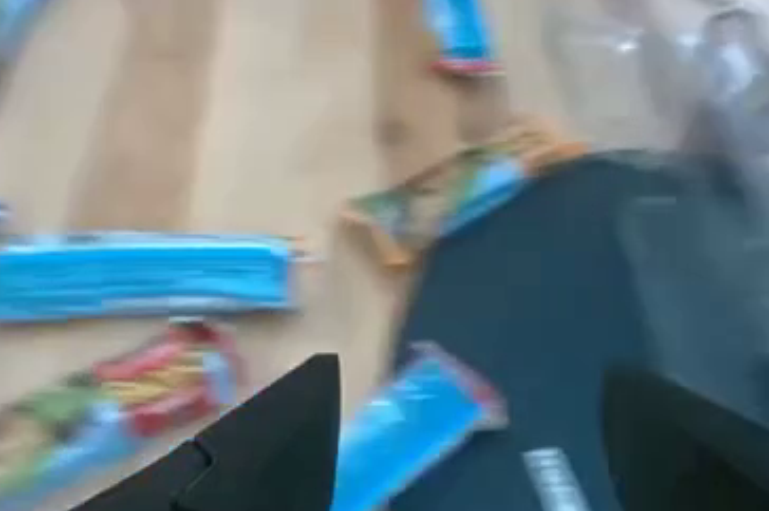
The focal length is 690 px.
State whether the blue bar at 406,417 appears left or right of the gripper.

left

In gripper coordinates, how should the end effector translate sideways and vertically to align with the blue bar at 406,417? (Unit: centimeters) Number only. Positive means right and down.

[-1.2, 7.9]

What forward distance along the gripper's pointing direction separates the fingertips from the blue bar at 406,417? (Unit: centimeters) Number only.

11.0

